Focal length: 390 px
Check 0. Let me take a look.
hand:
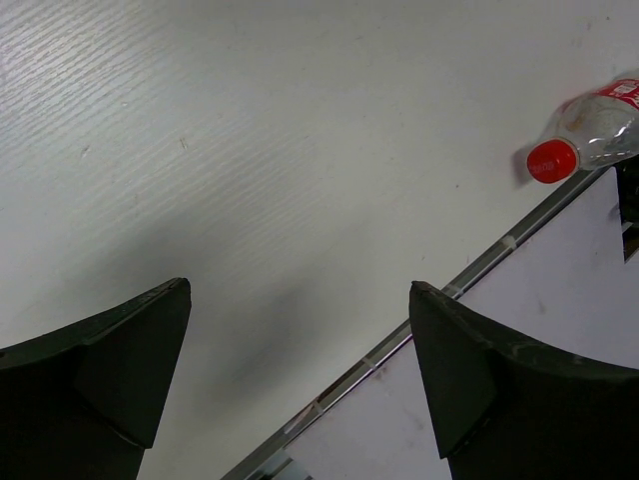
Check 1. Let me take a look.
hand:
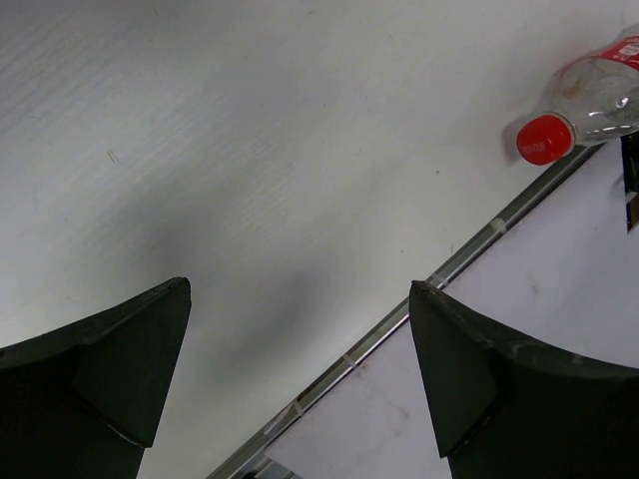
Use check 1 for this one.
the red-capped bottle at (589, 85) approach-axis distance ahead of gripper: 16 cm
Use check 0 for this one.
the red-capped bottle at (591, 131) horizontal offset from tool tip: Right: 21 cm
